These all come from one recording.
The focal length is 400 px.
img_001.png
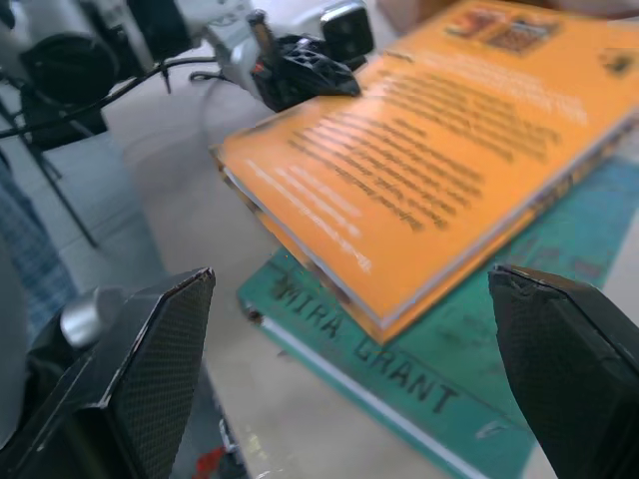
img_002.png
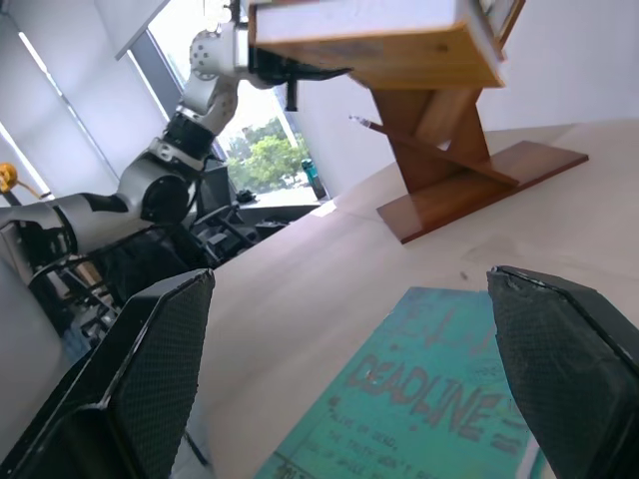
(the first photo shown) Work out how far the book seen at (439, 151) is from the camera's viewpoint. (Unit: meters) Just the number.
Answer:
0.224
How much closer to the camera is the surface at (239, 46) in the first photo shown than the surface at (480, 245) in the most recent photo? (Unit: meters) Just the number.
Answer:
0.131
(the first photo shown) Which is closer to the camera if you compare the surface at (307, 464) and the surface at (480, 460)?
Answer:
surface at (480, 460)
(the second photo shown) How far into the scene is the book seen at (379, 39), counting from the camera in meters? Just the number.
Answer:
0.296
